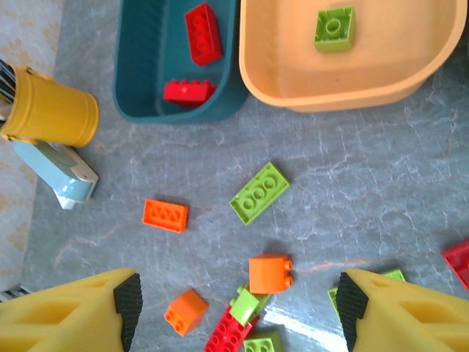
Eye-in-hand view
**Question:** Splitting the image down the middle, would the right piece hold less or more of the yellow cup than the left piece?
**Answer:** less

**Question:** Suppose the photo fades out column by column, beginning on the right. Is the yellow cup gone before the middle of the picture?
**Answer:** no

**Question:** Would a camera move just long enough to touch the yellow cup be too short to touch the orange lego near (270, 275)?
**Answer:** no

**Question:** If an editor dragged the two together until they overlapped, respecting occlusion by depth, which of the yellow cup or the orange lego near (270, 275) would stay fully visible?
**Answer:** the orange lego

